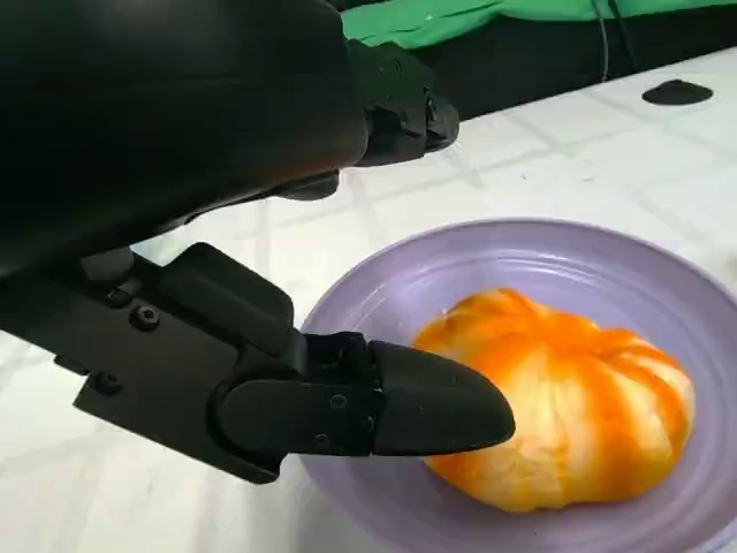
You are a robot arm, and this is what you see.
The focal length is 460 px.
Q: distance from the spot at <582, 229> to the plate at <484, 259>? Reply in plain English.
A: Just about 5.7cm.
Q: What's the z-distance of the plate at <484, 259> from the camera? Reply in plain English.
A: I'd estimate 27.3cm.
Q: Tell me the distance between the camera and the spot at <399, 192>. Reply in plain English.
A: The camera is 39.0cm from the spot at <399, 192>.
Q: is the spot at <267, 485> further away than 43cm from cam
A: No.
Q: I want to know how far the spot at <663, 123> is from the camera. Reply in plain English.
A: 38.9cm or so.
